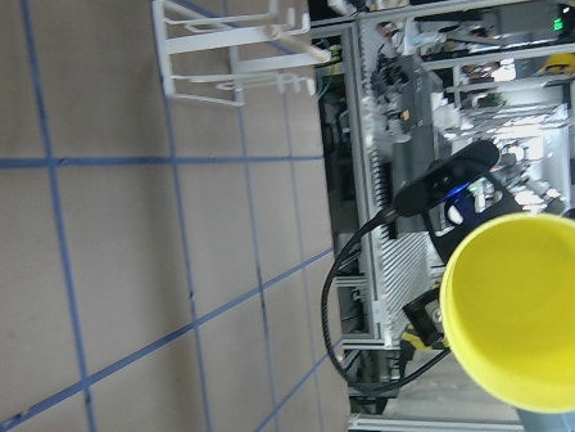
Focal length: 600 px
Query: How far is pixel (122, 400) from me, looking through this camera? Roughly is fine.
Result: 67 centimetres
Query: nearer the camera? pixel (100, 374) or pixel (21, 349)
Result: pixel (21, 349)
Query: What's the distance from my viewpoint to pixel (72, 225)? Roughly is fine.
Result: 61 centimetres
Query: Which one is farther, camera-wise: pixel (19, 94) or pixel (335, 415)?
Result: pixel (335, 415)
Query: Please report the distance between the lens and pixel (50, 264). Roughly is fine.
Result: 58 centimetres
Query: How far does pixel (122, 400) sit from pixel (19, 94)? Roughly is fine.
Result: 33 centimetres
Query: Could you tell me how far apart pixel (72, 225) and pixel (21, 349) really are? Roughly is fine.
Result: 13 centimetres
